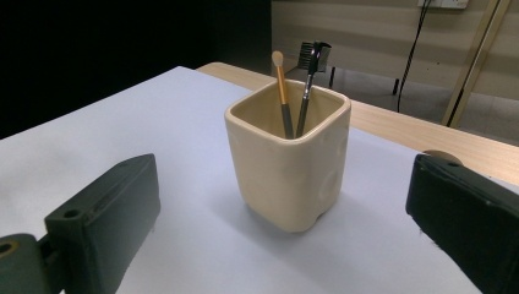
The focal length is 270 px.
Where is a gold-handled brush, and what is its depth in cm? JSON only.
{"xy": [282, 85], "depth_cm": 24.2}
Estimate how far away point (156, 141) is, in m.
0.39
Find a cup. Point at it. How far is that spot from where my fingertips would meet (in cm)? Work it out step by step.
Where the fingertips would meet: at (279, 166), depth ≈ 11.2 cm
Cup: at (287, 164), depth ≈ 18.4 cm
Forward = object depth − fingertip depth = 18.4 − 11.2 = 7.2 cm
Right of the fingertips ≈ 1.1 cm
Down from the fingertips ≈ 0.4 cm
Distance = √(forward² + right² + down²) = √(7.2² + 1.1² + 0.4²) = 7.3 cm
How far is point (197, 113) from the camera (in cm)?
43.7
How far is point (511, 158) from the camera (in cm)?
31.5
